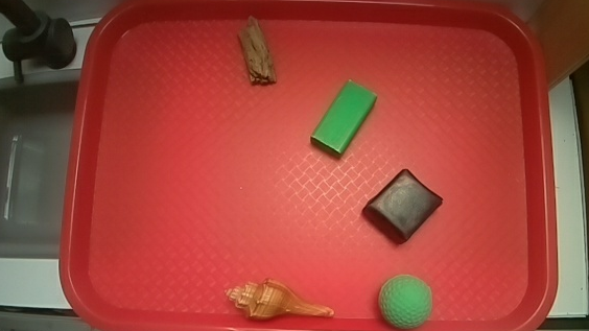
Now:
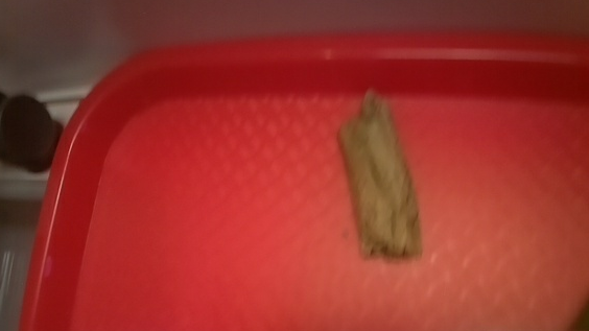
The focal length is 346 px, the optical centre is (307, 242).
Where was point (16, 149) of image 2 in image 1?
[59, 49]
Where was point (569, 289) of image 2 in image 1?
[336, 90]
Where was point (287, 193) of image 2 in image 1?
[215, 62]
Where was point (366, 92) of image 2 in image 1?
[248, 16]
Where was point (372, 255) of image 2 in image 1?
[254, 83]
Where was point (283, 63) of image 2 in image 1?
[209, 2]
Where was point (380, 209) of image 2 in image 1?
[256, 61]
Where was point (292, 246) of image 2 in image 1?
[220, 85]
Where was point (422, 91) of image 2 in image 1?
[273, 15]
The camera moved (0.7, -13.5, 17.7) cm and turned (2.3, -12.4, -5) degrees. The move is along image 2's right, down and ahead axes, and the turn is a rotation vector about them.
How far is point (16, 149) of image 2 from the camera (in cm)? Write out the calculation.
In image 1: (59, 49)
Lens distortion: too large to triangulate
Estimated depth ≈ 16.9 cm
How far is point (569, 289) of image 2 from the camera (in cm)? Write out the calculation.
In image 1: (336, 90)
Lens distortion: too large to triangulate
Estimated depth ≈ 11.8 cm
